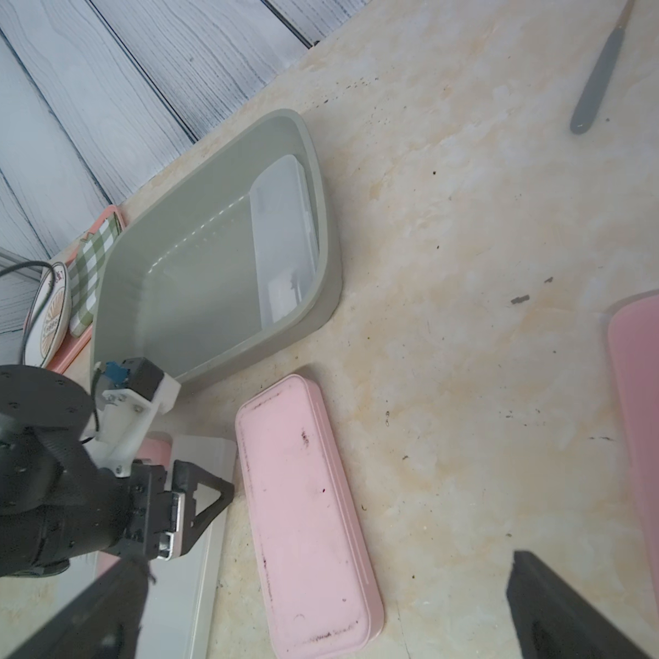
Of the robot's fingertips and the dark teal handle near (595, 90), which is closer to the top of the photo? The dark teal handle near (595, 90) is closer to the top edge than the robot's fingertips.
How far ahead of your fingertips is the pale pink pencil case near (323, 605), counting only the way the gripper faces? Still 3.9 inches.
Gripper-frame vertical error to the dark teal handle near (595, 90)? Move 5.0 inches up.
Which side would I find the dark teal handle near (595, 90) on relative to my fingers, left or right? The dark teal handle near (595, 90)? right.
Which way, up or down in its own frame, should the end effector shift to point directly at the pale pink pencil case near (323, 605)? You'd move down.
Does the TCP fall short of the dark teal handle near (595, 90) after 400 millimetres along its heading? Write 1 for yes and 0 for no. 0
